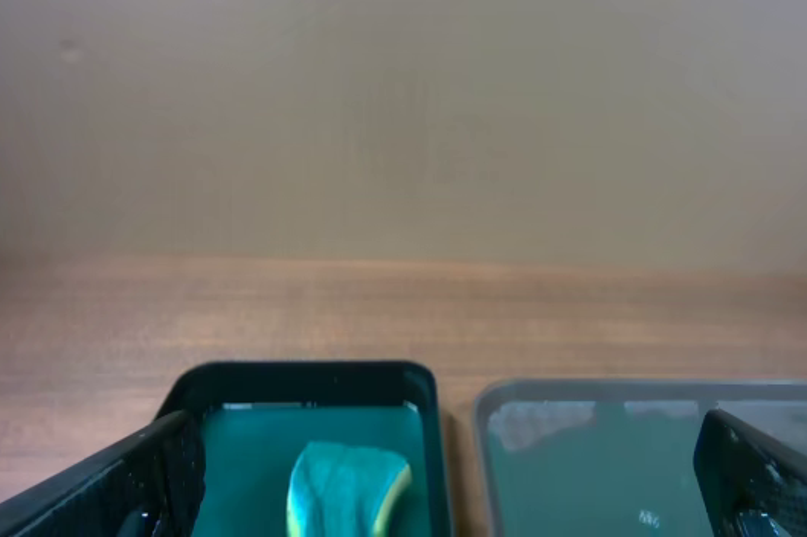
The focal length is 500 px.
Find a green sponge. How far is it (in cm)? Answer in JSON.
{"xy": [350, 481], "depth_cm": 29.1}
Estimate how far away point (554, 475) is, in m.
0.346
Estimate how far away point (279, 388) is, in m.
0.376
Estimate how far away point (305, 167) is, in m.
0.577
